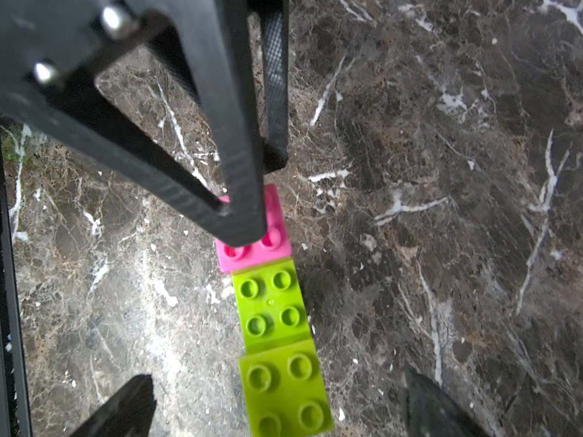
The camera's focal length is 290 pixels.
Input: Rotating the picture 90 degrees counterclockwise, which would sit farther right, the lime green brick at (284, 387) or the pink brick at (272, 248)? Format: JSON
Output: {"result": "the lime green brick"}
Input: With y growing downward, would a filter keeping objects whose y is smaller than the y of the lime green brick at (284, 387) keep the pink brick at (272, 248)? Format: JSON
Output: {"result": "yes"}
